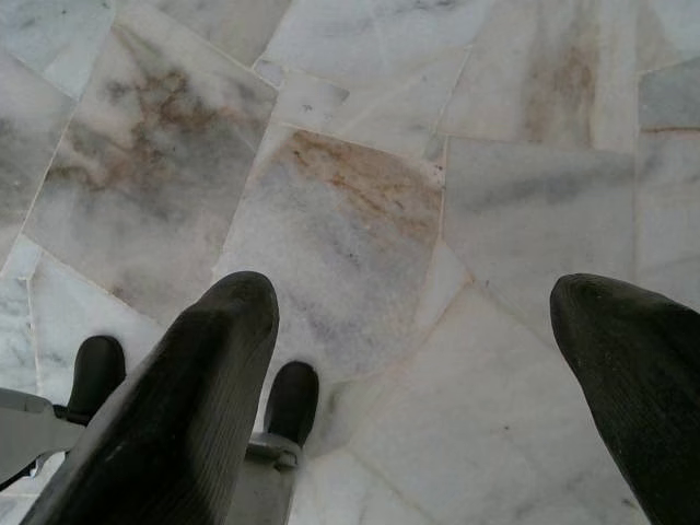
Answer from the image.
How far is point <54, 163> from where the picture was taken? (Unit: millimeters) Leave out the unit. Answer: 720
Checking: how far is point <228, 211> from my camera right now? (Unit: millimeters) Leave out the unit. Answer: 709
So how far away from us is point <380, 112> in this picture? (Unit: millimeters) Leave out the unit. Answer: 737
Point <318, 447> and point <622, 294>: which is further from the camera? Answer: point <318, 447>
